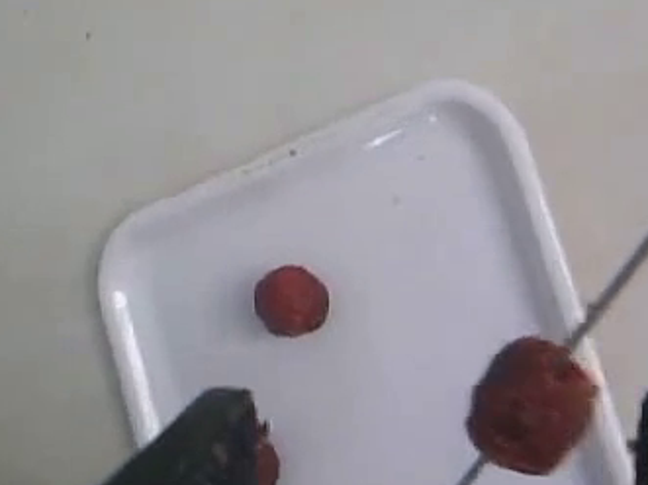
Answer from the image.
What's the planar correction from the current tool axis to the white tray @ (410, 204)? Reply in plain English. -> The alignment correction needed for the white tray @ (410, 204) in the end effector's frame is 1.1 cm to the left and 4.8 cm down.
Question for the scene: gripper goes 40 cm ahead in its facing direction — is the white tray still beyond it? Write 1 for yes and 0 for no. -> 0
